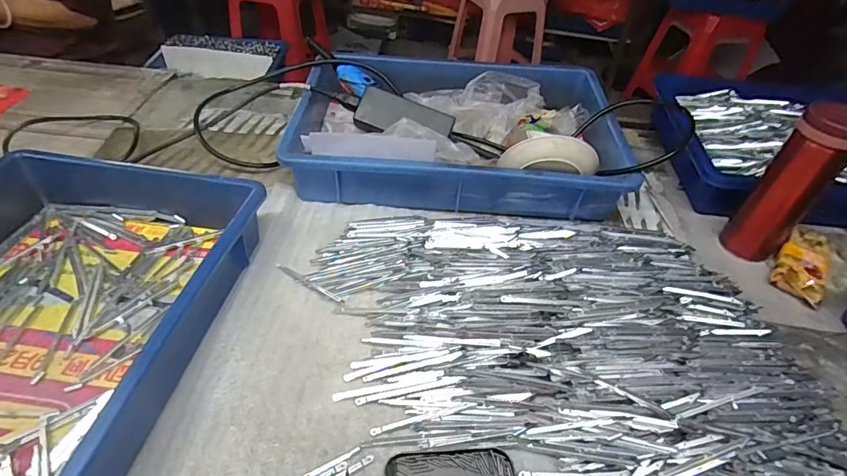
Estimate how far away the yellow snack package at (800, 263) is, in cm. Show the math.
Edge pixels: (823, 235), (789, 294)
Physical span ≈ 8.2 cm
Span in the image = √((823 − 789)² + (294 − 235)²) = 68 px
Focal length ≈ 460 px
Distance = focal length × physical span ÷ span in the image = 460 × 8.2 ÷ 68 = 55.5 cm
